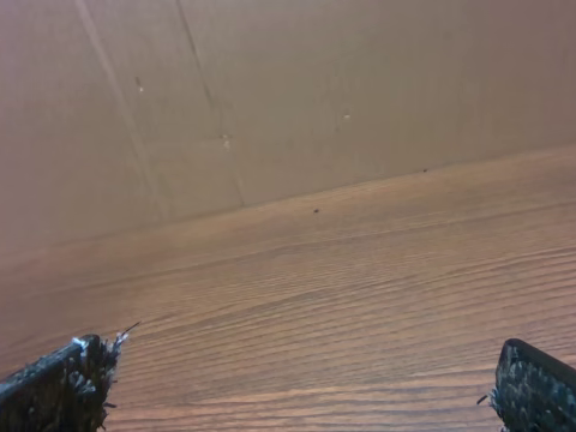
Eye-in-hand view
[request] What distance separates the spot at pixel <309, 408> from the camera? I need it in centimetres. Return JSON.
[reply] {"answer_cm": 28.7}
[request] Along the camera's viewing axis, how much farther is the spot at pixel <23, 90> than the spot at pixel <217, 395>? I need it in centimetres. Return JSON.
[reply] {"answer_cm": 29.3}
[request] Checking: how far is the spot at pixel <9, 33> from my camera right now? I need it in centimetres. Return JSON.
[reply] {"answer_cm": 57.8}
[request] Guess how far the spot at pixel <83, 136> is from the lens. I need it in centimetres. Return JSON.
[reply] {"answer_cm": 63.8}
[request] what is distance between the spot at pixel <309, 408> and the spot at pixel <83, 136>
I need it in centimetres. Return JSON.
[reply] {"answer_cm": 55.9}
